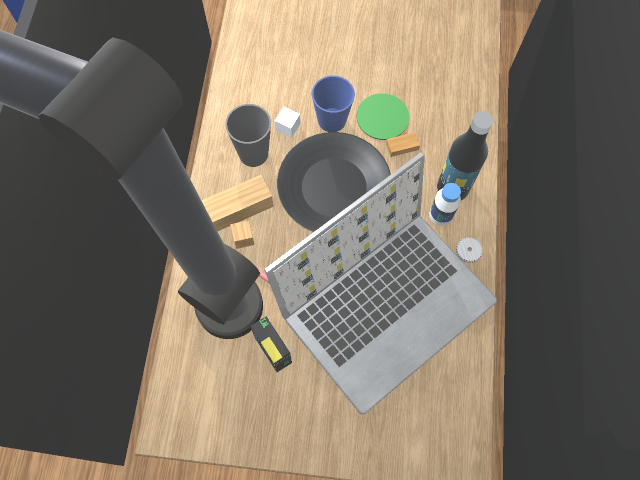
### What's the z-distance of the coaster at pixel x=382, y=116 from the camera? Measure in cm.
The camera is 127 cm from the coaster at pixel x=382, y=116.

### Say how far the block at pixel x=242, y=234 is from the point at x=179, y=470. Measure in cm.
Somewhere around 95 cm.

### Estimate the distance between the camera and the block at pixel x=242, y=234. Measure in cm.
It's 114 cm away.

### The cup at pixel x=332, y=99 is how far from the camera? Measure in cm.
The depth is 125 cm.

### How far from the camera would you say the point at x=179, y=470 is? Measure in cm.
Close to 180 cm.

